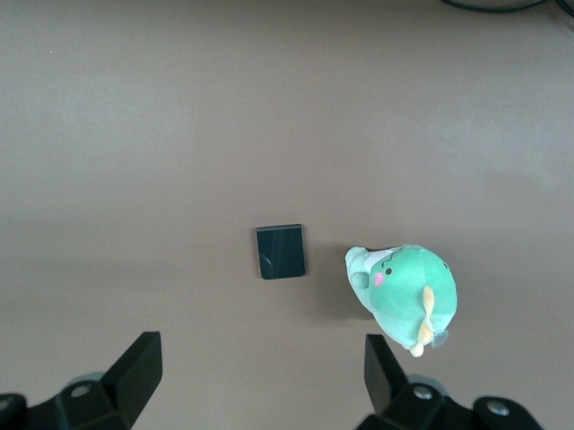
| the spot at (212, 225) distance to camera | 55.5 cm |
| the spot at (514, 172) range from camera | 55.6 cm |
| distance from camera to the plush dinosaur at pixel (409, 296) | 39.5 cm |
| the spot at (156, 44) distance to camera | 51.0 cm |
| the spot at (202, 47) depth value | 51.3 cm |
